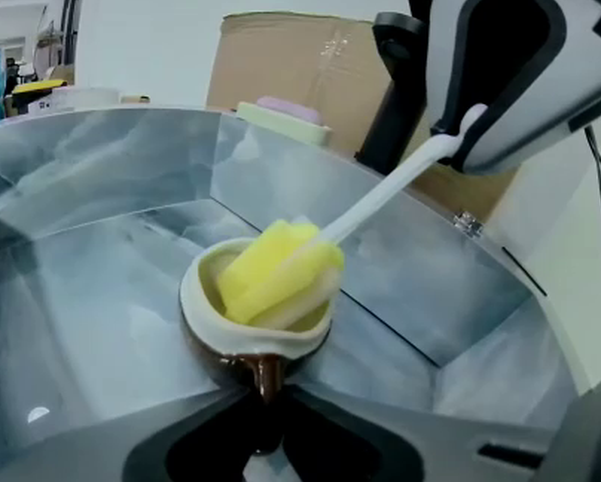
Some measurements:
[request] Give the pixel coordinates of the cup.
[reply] (252, 332)
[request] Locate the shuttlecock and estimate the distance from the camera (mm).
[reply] The camera can't see the shuttlecock from here.
